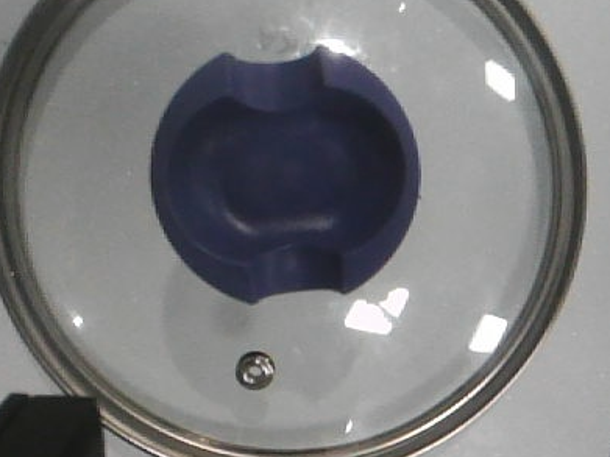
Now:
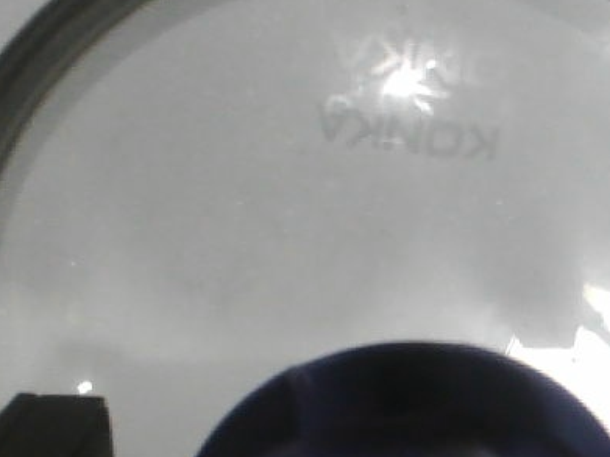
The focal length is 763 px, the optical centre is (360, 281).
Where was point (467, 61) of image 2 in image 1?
[352, 6]
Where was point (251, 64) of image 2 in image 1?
[223, 0]
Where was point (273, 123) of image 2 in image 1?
[233, 35]
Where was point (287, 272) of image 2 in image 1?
hidden
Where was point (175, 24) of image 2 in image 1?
out of view
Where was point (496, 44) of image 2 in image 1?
out of view
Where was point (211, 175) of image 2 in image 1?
[192, 65]
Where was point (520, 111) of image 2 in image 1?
[384, 37]
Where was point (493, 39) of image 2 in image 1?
out of view
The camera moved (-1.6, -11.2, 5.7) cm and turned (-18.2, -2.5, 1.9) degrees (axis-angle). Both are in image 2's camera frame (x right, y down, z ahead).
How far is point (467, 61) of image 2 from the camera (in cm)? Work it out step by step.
Match in image 1: (352, 6)
Lens distortion: small
With the camera's turn undone = (352, 6) rotated by (18.2, 2.5, -1.9) degrees = (372, -316)
Shift in y = -316 - 61 = -377 px
Pixels from centre = -316 - 281 = -597 px
Depth = (focal length · move down - pixels from centre · move ahead) / shift = (763 · (-11.2) - (-597) · 5.7) / (-377) = (-8545.6 - (-3402.9)) / (-377) = -5142.7 / (-377) = 13.6 cm
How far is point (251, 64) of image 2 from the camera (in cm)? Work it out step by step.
Match in image 1: (223, 0)
Lens distortion: small
With the camera's turn undone = (223, 0) rotated by (18.2, 2.5, -1.9) degrees = (219, -315)
Shift in y = -315 - 64 = -379 px
Pixels from centre = -315 - 281 = -596 px
Depth = (focal length · move down - pixels from centre · move ahead) / shift = (763 · (-11.2) - (-596) · 5.7) / (-379) = (-8545.6 - (-3397.2)) / (-379) = -5148.4 / (-379) = 13.6 cm
